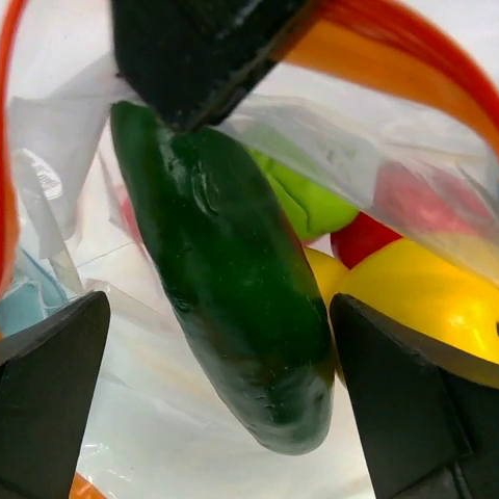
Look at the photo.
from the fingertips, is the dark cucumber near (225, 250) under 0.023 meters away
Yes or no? no
